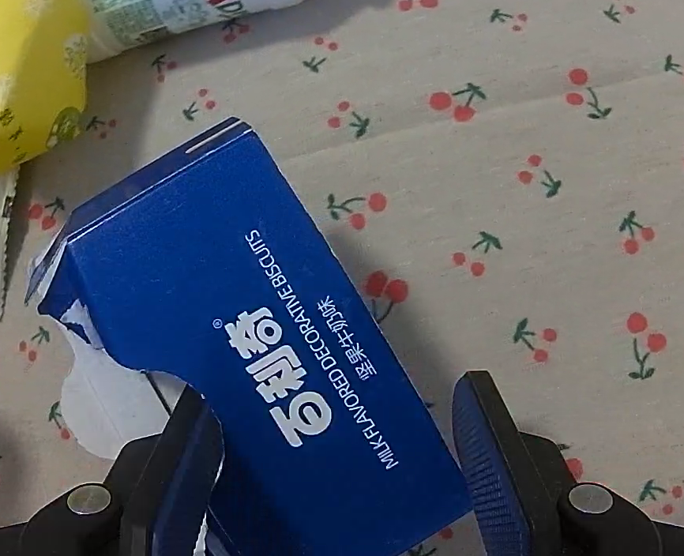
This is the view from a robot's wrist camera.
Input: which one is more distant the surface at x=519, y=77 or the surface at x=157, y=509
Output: Probably the surface at x=519, y=77.
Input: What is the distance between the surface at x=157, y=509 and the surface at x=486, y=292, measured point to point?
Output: The distance is about 96 mm.
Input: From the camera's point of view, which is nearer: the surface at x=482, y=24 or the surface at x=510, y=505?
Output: The surface at x=510, y=505 is in front.
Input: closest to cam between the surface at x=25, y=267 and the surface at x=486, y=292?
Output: Looks like the surface at x=486, y=292.
